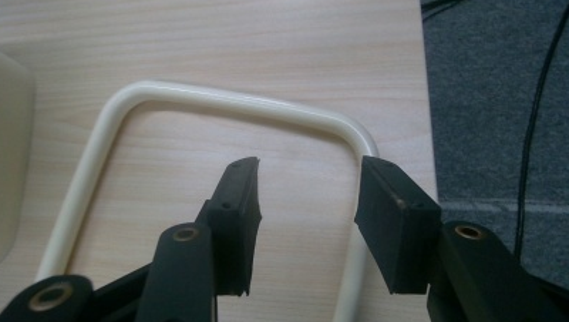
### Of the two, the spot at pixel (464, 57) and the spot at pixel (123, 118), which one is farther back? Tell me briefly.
The spot at pixel (464, 57) is the more distant one.

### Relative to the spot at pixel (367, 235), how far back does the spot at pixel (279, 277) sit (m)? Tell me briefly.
by 0.064m

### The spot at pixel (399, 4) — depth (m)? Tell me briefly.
0.178m, roughly.

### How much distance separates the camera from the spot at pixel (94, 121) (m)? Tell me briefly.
The spot at pixel (94, 121) sits about 0.194m away.

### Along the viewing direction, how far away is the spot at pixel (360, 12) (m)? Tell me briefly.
The spot at pixel (360, 12) sits about 0.181m away.

